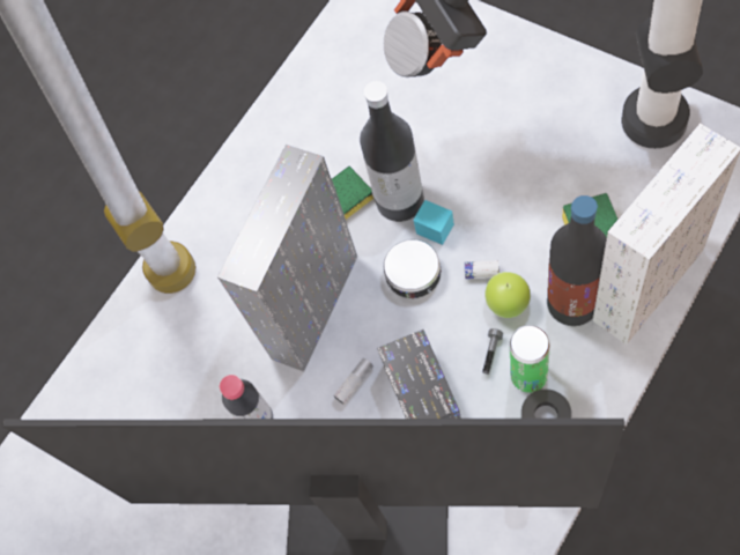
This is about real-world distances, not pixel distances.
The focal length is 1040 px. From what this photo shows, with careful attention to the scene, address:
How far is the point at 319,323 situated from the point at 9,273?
1236 millimetres

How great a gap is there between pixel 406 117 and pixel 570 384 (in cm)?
51.4

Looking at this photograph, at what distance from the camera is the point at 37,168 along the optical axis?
101.59 inches

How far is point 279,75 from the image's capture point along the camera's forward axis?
174.2 centimetres

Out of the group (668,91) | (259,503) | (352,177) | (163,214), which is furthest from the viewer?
(163,214)

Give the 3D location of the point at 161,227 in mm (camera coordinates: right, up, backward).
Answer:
(-292, 70, -1451)

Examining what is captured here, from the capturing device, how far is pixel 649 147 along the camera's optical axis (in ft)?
5.209

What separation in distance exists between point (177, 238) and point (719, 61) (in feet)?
4.786

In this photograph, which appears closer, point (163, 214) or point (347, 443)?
point (347, 443)

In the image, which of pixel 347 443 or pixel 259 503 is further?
pixel 259 503

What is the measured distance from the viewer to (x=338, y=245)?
147.9 cm

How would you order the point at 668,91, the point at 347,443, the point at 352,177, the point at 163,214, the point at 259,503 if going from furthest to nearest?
the point at 163,214
the point at 352,177
the point at 668,91
the point at 259,503
the point at 347,443

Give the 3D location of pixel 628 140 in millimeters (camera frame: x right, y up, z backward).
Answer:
(401, 212, -1605)

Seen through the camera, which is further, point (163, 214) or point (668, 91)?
point (163, 214)

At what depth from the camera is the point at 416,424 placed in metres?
0.975

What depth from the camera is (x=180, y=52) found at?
8.750 feet

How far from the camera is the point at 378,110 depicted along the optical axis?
4.459 ft

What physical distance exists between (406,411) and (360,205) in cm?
36.4

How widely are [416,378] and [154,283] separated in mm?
442

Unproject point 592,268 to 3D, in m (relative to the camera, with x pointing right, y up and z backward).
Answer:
(0.284, 0.011, -1.322)

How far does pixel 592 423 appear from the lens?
3.128 feet

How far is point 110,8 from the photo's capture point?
2757 millimetres

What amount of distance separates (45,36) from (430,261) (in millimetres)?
657
